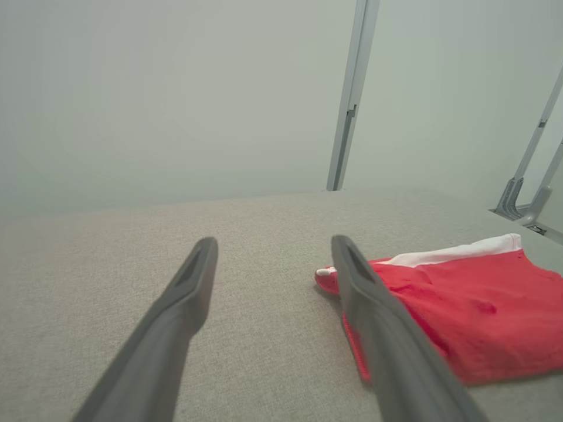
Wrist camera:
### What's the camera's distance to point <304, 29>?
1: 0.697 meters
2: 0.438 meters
1

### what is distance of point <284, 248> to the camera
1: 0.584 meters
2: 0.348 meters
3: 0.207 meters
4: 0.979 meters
2

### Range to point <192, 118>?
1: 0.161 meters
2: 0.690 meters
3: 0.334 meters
2

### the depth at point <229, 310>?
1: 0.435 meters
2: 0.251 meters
2

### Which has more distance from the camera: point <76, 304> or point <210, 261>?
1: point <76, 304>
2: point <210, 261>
1

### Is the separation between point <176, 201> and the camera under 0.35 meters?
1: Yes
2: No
2

